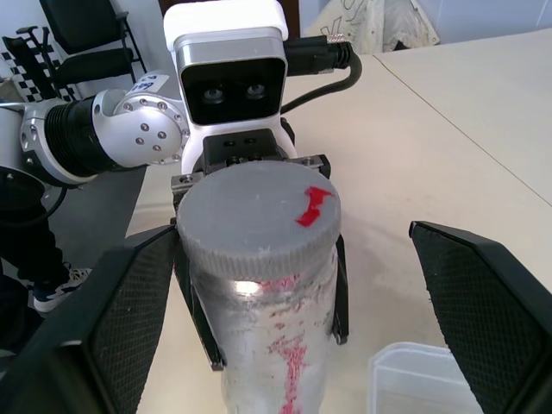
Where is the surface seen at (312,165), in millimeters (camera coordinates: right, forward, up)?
(19, 154, 19)

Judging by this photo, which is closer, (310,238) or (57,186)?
(310,238)

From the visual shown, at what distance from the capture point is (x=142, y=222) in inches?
13.75

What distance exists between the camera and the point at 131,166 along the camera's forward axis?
261 mm

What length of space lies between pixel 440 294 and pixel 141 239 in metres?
0.08

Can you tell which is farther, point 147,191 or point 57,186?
point 147,191

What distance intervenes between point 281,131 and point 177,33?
0.232 ft

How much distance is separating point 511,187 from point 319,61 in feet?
0.93

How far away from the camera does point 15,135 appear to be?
25.6 cm

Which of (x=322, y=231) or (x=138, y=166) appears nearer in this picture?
(x=322, y=231)

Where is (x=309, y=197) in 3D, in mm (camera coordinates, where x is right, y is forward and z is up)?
(11, 95, 2)

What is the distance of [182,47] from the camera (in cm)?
12.0

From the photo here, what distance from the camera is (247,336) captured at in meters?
0.09

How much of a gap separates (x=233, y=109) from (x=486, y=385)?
13.0 centimetres

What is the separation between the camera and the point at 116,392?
0.06 m

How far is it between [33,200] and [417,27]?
1153mm

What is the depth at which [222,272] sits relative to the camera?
8.2 centimetres

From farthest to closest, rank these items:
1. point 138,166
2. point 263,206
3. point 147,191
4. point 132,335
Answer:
point 147,191, point 138,166, point 263,206, point 132,335

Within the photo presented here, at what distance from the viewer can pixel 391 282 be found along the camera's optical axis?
0.26m

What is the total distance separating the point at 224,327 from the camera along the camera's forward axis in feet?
0.31

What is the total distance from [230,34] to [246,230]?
0.248 ft

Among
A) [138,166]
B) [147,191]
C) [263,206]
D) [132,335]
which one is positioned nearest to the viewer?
[132,335]

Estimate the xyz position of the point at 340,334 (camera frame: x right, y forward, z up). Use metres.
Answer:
(0.026, 0.123, -0.047)
